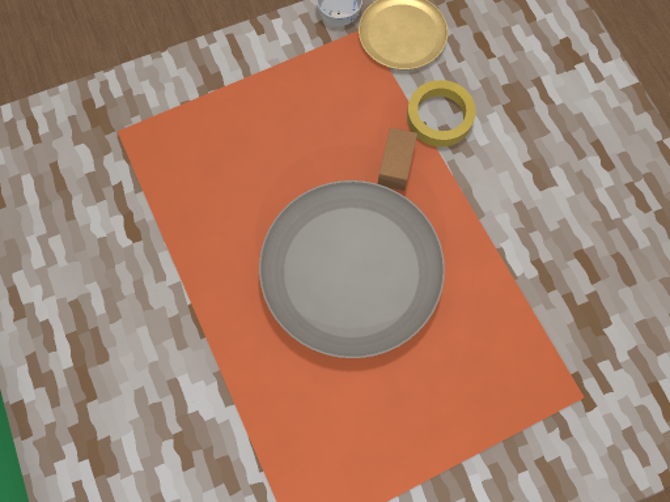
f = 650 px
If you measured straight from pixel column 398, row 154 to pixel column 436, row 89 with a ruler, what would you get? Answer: Around 14.3 centimeters
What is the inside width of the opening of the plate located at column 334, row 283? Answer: Around 26.1 centimeters
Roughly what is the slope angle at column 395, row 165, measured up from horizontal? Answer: Around 0 degrees
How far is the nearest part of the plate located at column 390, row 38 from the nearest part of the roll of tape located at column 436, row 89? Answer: Around 3.8 centimeters
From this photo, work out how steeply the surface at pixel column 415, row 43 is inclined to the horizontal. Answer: Around 0 degrees
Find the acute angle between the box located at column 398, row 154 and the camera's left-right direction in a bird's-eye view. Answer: Around 77 degrees
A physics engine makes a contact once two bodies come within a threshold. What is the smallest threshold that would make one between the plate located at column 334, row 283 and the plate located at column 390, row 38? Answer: Around 21.7 centimeters
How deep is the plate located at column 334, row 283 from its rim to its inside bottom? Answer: Around 2.7 centimeters
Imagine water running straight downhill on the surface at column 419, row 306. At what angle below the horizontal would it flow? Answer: Around 31 degrees
